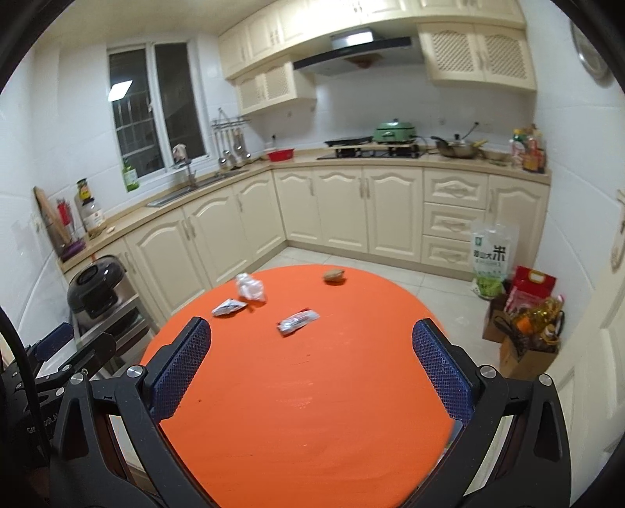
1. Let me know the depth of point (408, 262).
5.2ft
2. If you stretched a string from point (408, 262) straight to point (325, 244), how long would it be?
2.2ft
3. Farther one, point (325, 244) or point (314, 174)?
Point (325, 244)
